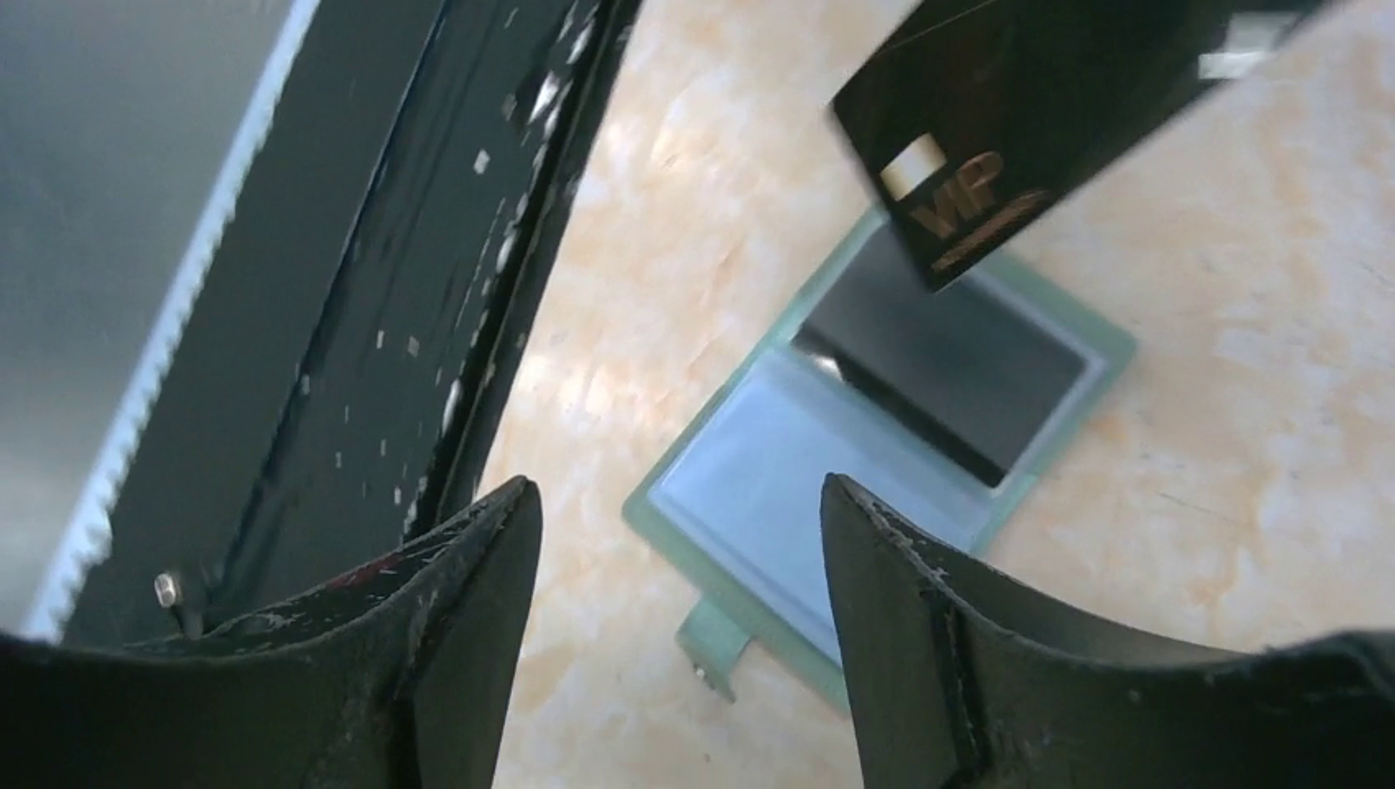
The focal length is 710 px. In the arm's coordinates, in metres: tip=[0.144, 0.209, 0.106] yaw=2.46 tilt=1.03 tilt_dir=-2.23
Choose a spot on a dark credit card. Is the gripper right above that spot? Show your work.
Dark credit card: pixel (1009, 89)
Spot straight below the gripper: (697, 505)
Gap right in the image ≈ 0.065 m
Gap up in the image ≈ 0.077 m
Image right, in the arm's axes = (cos(yaw), sin(yaw)) = (cos(2.46), sin(2.46)) = (-0.777, 0.630)
Image up, in the arm's axes = (-sin(yaw), cos(yaw)) = (-0.630, -0.777)
Move = gap right × image right + gap up × image up = 0.065 × (-0.777, 0.630) + 0.077 × (-0.630, -0.777) = (-0.099, -0.019) m
New position = tip + move = (0.144, 0.209) + (-0.099, -0.019) = (0.045, 0.190) m
Distance to move = √((-0.099)² + (-0.019)²) = 0.101 m
Lined up (within 0.02 m)? 0.101 ≥ 0.02, so no
